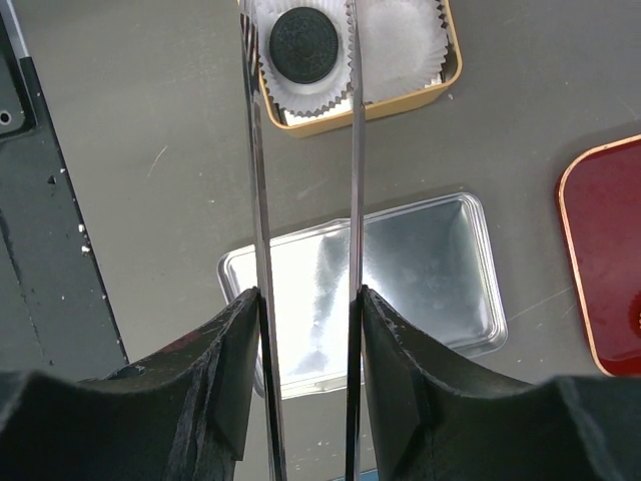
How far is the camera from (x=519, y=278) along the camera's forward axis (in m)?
0.286

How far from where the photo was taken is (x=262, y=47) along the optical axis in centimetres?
24.6

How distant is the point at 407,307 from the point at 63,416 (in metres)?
0.274

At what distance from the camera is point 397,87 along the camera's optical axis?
0.849 feet

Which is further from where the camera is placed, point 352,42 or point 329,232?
point 329,232

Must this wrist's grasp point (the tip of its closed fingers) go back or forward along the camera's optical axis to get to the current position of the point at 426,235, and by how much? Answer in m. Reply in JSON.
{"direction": "forward", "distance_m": 0.135}

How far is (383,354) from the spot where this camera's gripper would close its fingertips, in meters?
0.056

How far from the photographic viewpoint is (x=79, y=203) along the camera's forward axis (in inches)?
11.64

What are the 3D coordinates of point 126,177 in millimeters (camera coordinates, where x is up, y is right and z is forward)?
(49, -144, 291)

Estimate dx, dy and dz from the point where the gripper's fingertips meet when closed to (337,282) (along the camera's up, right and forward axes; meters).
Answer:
(-0.008, 0.016, 0.144)

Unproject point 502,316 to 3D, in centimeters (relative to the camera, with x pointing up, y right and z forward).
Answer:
(-5.3, 13.4, 28.8)

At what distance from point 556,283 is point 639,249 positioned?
60 millimetres

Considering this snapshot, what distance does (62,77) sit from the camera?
0.283 metres

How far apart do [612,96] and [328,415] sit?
30.8cm

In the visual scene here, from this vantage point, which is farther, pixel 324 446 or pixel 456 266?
pixel 324 446

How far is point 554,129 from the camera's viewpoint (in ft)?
0.884

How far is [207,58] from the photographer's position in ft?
0.903

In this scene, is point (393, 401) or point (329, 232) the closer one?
point (393, 401)

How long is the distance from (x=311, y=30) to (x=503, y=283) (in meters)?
0.220

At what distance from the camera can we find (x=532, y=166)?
0.898 feet

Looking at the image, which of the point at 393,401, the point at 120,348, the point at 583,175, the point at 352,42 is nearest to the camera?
the point at 393,401

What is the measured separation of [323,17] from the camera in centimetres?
24.8

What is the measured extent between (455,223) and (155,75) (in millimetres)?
240

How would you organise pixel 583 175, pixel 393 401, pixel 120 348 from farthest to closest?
pixel 120 348 → pixel 583 175 → pixel 393 401

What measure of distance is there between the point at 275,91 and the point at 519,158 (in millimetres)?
174

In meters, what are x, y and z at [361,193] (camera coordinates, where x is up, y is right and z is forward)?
(0.035, 0.029, 0.279)

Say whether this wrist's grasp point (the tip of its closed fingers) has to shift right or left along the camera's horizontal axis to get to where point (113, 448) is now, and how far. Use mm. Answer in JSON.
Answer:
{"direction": "left", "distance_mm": 20}
